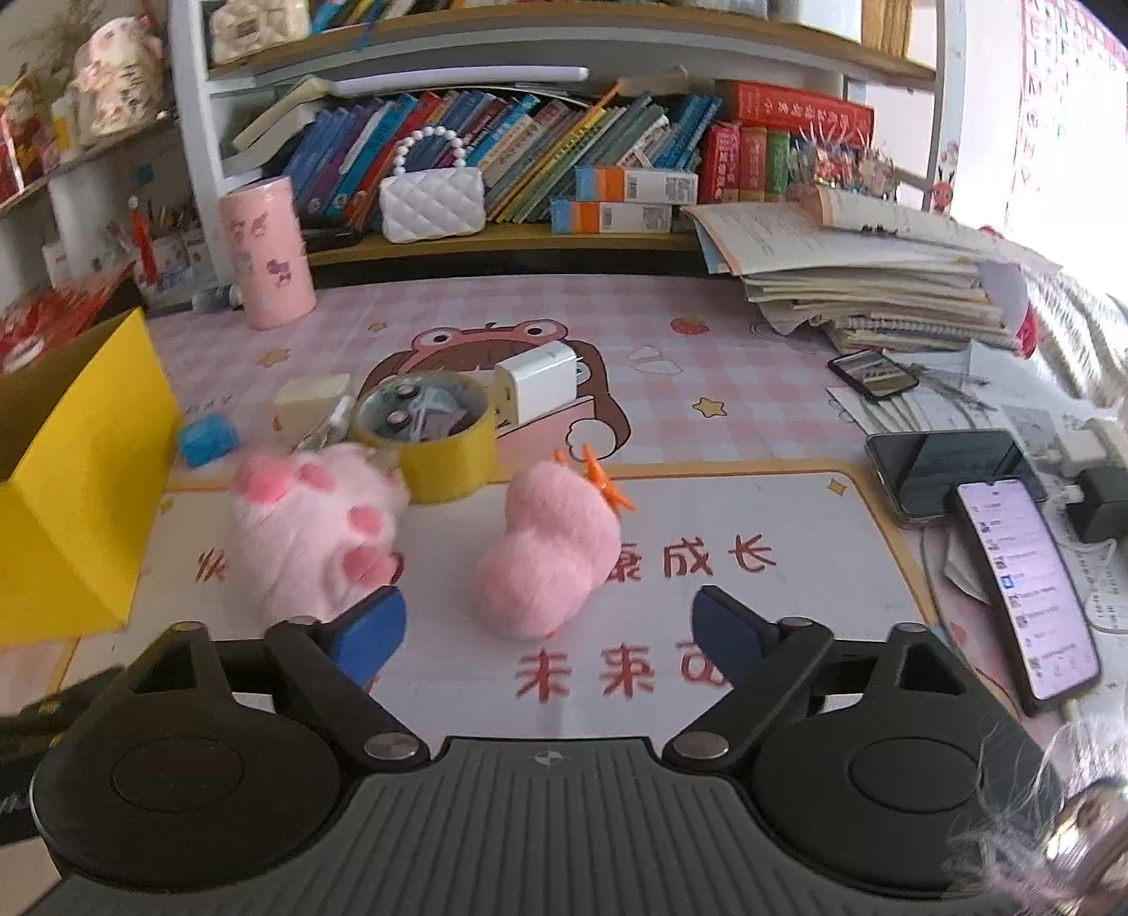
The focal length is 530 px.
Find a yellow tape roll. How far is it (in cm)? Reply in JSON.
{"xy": [448, 468], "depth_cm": 29.3}
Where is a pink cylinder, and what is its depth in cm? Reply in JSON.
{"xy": [260, 224], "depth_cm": 44.4}
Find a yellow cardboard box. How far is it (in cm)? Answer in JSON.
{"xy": [103, 475], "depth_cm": 24.0}
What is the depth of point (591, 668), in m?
0.22
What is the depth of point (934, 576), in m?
0.24
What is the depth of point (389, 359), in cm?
43.9
